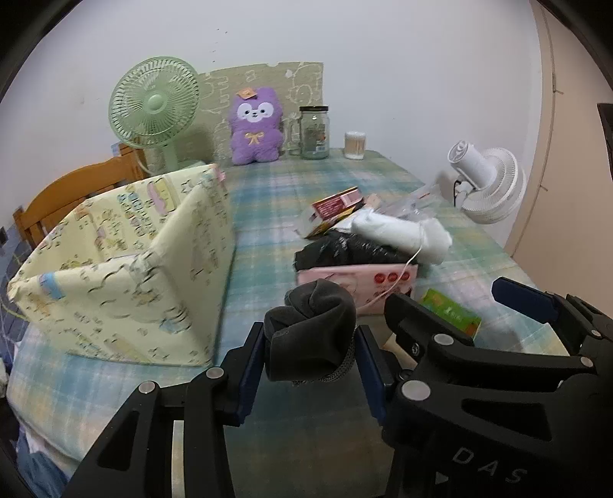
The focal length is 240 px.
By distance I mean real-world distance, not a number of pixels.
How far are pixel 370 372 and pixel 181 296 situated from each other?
0.330 feet

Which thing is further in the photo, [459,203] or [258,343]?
[459,203]

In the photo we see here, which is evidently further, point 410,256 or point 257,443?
point 410,256

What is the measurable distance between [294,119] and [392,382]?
69.5 centimetres

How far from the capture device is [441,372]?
6.2 centimetres

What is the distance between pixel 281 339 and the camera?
0.340ft

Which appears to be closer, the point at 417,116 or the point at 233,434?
the point at 233,434

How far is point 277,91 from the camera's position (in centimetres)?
51.8

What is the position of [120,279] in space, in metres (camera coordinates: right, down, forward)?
(-0.092, 0.006, 0.088)

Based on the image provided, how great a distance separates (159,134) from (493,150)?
0.987 m

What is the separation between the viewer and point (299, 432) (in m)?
0.119

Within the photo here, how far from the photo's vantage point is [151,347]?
4.96 inches

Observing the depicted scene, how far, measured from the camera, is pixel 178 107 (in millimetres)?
359

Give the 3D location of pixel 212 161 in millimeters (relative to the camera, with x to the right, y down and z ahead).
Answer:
(-289, -319, 613)

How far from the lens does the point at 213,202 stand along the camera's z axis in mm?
181

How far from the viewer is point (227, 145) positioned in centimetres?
59.8

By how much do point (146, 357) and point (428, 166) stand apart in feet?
2.981

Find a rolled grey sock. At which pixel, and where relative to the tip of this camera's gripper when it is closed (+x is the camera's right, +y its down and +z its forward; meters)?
[310, 326], offset (0.001, -0.008, -0.025)
